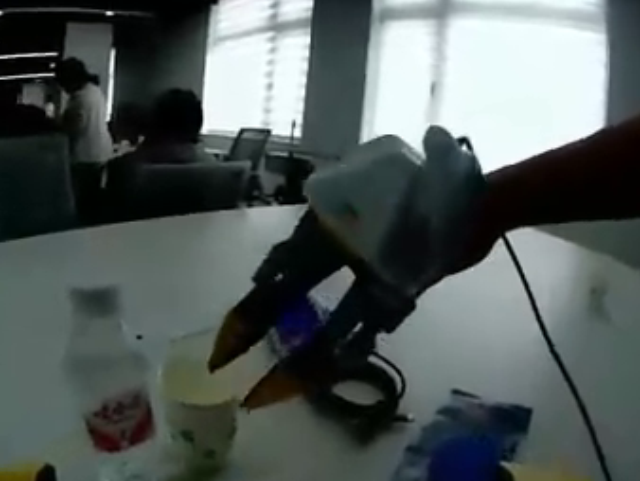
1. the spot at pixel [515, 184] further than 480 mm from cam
No
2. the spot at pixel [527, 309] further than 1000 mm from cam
No
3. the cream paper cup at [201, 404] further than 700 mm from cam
No
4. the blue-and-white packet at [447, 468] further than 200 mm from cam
Yes
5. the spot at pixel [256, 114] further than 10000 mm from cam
No
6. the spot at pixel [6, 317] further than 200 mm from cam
Yes
